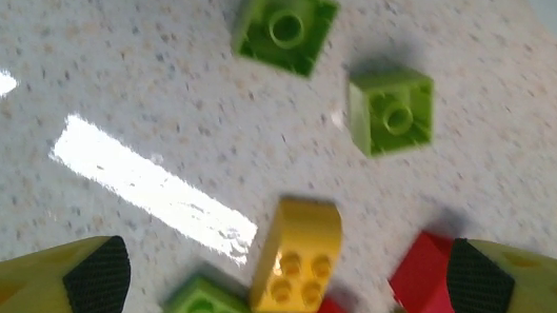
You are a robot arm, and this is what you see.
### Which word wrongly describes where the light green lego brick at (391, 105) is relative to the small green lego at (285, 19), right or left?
left

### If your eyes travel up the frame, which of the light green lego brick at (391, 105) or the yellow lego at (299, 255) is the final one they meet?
the light green lego brick

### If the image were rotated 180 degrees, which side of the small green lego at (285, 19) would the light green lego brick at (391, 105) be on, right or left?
left

